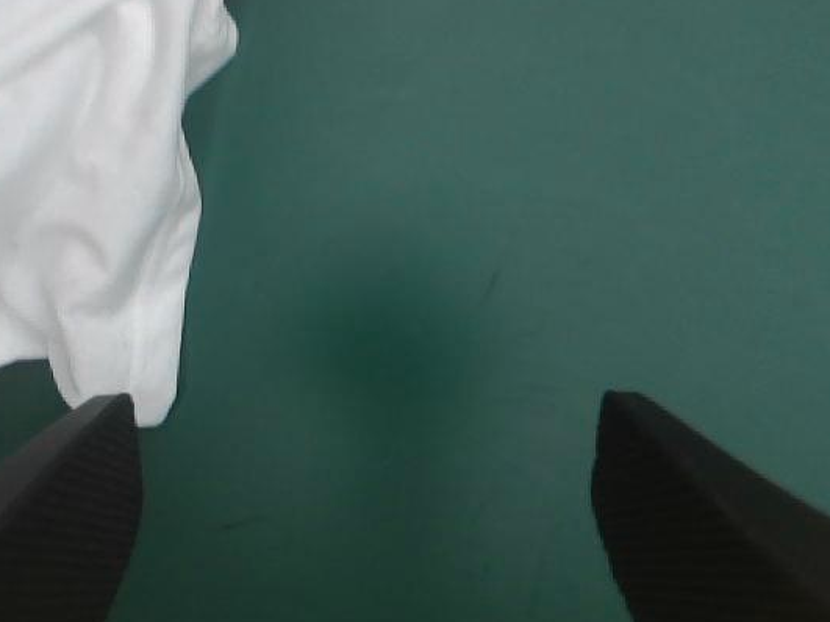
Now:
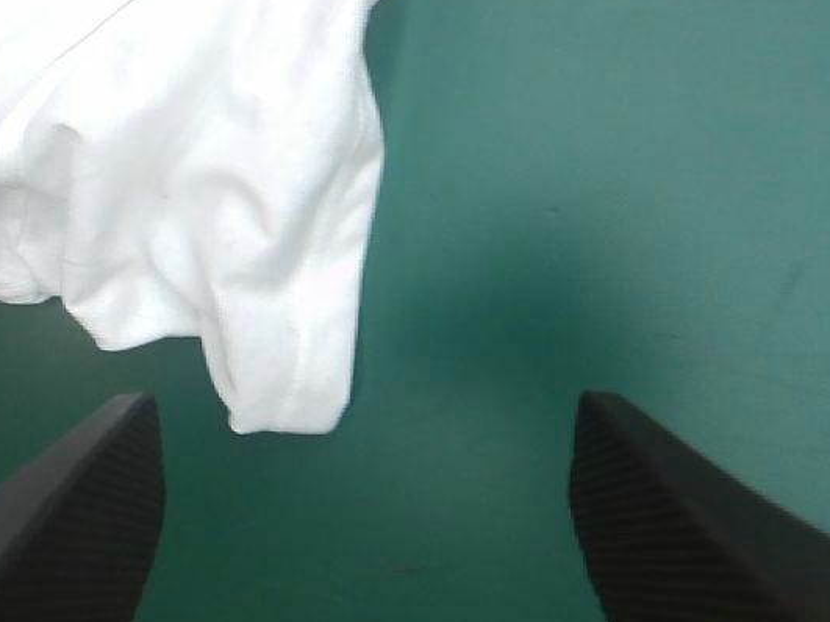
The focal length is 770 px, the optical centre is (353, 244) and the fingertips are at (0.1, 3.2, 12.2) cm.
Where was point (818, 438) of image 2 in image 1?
[511, 391]
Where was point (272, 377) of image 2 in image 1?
[110, 382]
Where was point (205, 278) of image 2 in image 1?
[52, 309]
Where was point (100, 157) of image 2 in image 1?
out of view
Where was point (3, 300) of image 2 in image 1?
out of view
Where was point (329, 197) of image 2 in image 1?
[156, 241]
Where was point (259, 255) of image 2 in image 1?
[98, 288]
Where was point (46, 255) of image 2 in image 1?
out of view
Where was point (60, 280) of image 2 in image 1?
out of view
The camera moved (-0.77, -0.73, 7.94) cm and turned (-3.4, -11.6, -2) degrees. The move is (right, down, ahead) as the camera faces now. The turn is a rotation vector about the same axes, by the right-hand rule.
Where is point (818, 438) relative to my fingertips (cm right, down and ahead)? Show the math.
Match in image 1: (511, 391)
Lens distortion: small
Corrected for the turn = (511, 391) rotated by (3.4, 11.6, 2) degrees = (676, 360)
Shift in x = 676 - 818 = -142 px
Pixels from centre = 676 - 353 = 323 px
Depth = (focal length * move right - pixels from centre * move ahead) / shift = (770 * (-0.77) - 323 * 7.94) / (-142) = (-592.9 - 2564.62) / (-142) = -3157.52 / (-142) = 22.2 cm
Right of the camera ~ 13.2 cm
Down from the camera ~ 5.5 cm
From the fingertips = (right, down, depth) - fingertips = (13.2, 5.5, 22.2) - (0.1, 3.2, 12.2) = (13.1, 2.3, 10.0) cm
If I closed now, would that point be between the fingertips? no
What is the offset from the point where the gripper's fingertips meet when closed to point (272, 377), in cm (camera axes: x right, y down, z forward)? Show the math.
Match in image 1: (110, 382)
Lens distortion: small
Corrected for the turn = (110, 382) rotated by (3.4, 11.6, 2) degrees = (271, 325)
Shift in y = 325 - 377 = -52 px
Pixels from centre = 325 - 244 = 81 px
Depth = (focal length * move down - pixels from centre * move ahead) / shift = (770 * (-0.73) - 81 * 7.94) / (-52) = (-562.1 - 643.14) / (-52) = -1205.24 / (-52) = 23.2 cm
Right of the camera = (x - centre x) * depth / focal length = (272 - 353) * 23.2 / 770 = -2.4 cm
Down from the camera = (y - centre y) * depth / focal length = (377 - 244) * 23.2 / 770 = 4.0 cm
From the fingertips = (right, down, depth) - fingertips = (-2.4, 4.0, 23.2) - (0.1, 3.2, 12.2) = (-2.5, 0.8, 11.0) cm
If I closed now, would that point be between the fingertips? no
